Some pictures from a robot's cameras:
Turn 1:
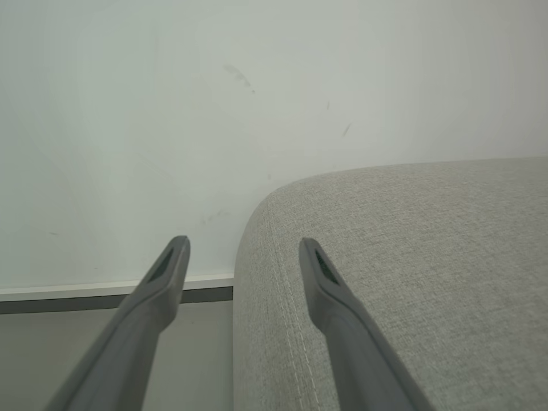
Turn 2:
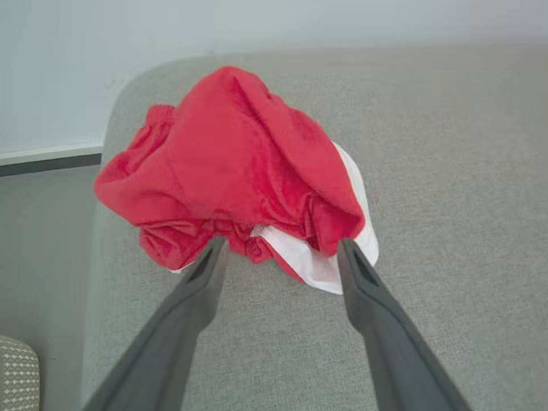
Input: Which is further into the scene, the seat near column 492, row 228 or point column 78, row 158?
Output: point column 78, row 158
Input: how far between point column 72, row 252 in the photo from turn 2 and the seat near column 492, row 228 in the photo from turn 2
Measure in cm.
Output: 72.4
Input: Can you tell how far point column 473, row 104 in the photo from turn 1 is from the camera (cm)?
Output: 46.2
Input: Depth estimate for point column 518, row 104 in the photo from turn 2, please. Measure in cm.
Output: 28.1
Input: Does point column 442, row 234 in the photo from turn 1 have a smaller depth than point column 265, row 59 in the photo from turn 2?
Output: Yep
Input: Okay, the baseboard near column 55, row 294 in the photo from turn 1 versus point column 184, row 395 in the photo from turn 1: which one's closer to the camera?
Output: point column 184, row 395 in the photo from turn 1
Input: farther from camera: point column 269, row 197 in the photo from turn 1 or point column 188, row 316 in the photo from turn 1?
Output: point column 188, row 316 in the photo from turn 1
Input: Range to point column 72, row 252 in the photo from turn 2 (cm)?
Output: 59.5
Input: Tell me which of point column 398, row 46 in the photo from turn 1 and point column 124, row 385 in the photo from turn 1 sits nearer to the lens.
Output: point column 124, row 385 in the photo from turn 1
